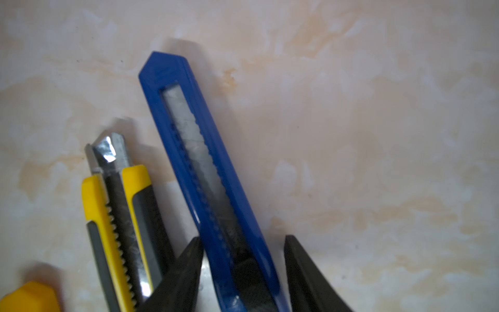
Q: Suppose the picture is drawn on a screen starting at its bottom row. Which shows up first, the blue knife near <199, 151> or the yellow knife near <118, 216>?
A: the yellow knife
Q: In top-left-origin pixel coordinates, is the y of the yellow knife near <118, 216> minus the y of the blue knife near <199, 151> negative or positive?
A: positive
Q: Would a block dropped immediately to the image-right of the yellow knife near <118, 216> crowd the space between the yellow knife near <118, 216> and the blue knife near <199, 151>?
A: yes
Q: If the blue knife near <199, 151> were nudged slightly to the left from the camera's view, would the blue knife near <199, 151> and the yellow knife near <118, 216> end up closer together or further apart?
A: closer together
